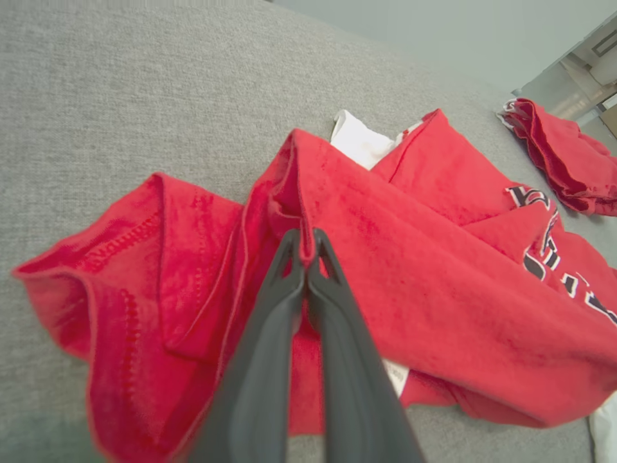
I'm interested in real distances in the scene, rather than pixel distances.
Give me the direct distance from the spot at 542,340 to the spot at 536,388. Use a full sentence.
A straight line from the spot at 542,340 to the spot at 536,388 would be 2.3 centimetres long.
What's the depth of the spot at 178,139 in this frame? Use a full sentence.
The depth of the spot at 178,139 is 13.6 centimetres.
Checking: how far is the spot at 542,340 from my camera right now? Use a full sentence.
From where the picture was taken, the spot at 542,340 is about 13.4 centimetres away.
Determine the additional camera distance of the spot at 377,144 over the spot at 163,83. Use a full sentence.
The depth of the spot at 377,144 exceeds that of the spot at 163,83 by 5.1 centimetres.
